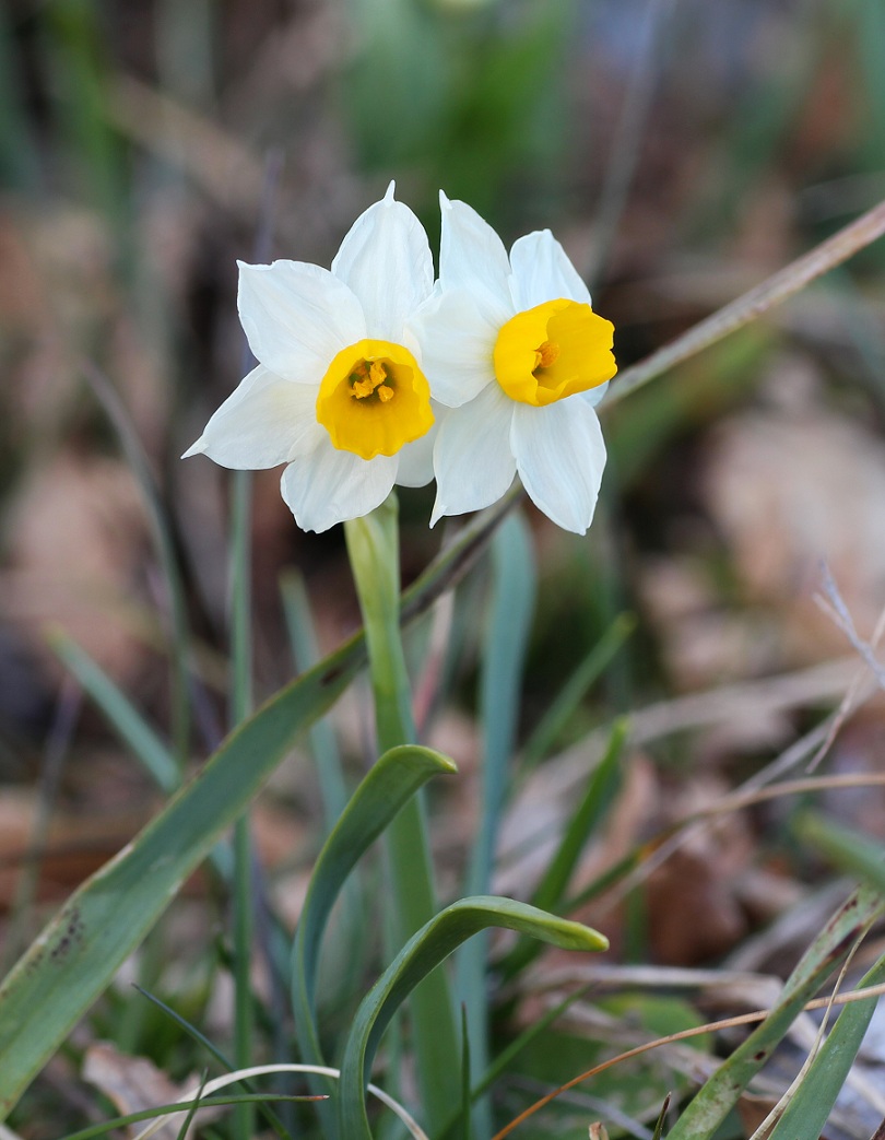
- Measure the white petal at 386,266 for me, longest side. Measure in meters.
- 0.018 meters
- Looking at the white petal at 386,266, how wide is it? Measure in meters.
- 0.011 meters
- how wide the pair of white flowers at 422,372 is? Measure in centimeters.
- 4.3 centimeters
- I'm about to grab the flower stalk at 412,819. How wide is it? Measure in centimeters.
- 0.4 centimeters
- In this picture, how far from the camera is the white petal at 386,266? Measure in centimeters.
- 17.2 centimeters
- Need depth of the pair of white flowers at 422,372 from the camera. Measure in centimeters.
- 16.7 centimeters
